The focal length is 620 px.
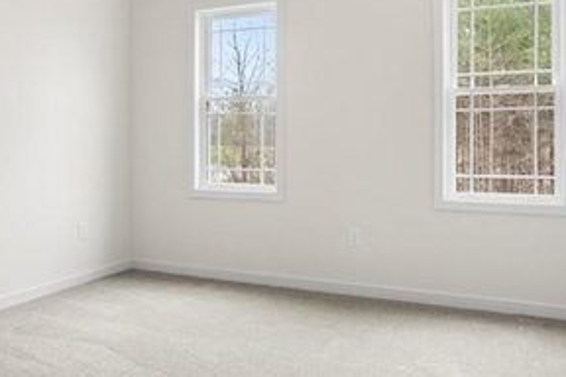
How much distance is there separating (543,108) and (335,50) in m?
1.49

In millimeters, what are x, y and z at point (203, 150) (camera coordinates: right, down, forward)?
(-663, -331, 5170)

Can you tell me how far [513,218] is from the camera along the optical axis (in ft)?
13.2

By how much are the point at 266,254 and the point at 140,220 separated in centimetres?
124

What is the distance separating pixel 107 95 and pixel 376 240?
8.15 feet

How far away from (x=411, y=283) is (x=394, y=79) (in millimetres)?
1429

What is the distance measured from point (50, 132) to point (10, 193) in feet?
1.79

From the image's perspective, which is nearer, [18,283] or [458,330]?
[458,330]

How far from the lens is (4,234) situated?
4.26 metres

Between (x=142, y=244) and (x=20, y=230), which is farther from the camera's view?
(x=142, y=244)

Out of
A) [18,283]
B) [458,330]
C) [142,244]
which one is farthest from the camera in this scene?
[142,244]

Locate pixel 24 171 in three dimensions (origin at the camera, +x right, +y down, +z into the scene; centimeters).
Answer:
(-181, -13, 438)

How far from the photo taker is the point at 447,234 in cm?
421

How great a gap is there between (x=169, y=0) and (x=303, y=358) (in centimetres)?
320

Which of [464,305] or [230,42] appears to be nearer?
[464,305]

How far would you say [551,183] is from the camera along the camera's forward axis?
4.01m

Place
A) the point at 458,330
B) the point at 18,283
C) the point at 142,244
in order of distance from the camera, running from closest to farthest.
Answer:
1. the point at 458,330
2. the point at 18,283
3. the point at 142,244

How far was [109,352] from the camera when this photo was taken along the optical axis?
11.2 feet

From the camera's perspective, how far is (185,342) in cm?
356

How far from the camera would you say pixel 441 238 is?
4224mm

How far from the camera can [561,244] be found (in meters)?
3.89

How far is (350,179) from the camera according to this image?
177 inches

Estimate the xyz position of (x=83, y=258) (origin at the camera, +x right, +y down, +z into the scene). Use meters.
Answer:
(-1.56, 0.53, 4.95)
